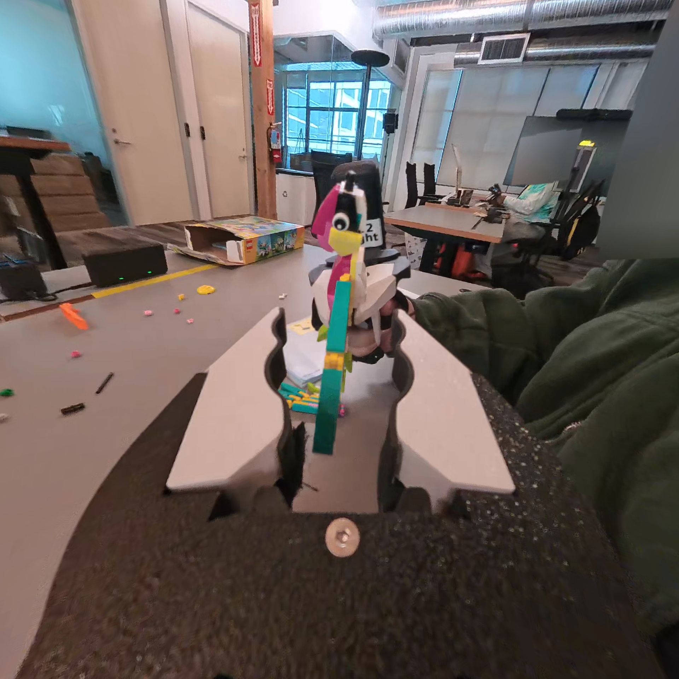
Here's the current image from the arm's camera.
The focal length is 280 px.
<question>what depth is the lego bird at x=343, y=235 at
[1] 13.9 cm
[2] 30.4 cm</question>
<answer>1</answer>
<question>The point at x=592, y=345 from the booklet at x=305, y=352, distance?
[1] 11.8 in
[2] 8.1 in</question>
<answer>1</answer>
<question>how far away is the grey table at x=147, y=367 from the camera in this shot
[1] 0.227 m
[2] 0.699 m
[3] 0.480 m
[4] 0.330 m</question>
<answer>4</answer>
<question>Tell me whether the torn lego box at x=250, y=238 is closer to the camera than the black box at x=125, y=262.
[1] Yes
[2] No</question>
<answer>2</answer>
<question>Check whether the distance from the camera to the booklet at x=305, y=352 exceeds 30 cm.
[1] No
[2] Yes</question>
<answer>2</answer>
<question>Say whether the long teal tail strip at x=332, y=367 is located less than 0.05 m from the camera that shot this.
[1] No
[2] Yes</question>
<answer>1</answer>
